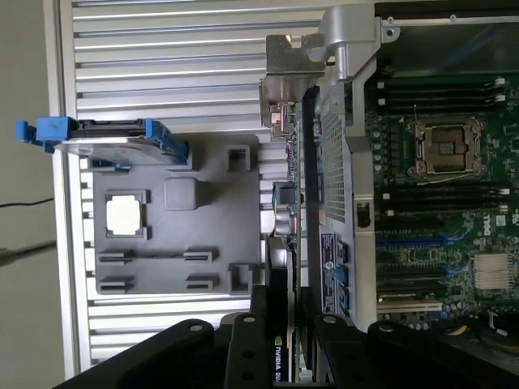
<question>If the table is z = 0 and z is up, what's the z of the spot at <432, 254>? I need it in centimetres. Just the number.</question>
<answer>2</answer>
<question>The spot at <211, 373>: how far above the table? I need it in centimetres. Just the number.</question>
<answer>32</answer>
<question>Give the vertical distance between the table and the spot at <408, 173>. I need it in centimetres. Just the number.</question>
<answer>2</answer>
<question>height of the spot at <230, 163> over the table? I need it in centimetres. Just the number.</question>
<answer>3</answer>
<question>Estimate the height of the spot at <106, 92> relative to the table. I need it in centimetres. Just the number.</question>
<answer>0</answer>
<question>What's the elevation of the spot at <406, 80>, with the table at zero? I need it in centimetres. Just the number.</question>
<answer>2</answer>
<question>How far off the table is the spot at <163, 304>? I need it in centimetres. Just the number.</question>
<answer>0</answer>
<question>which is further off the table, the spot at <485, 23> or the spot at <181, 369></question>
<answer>spot at <181, 369></answer>
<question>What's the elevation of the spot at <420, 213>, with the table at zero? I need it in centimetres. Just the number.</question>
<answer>2</answer>
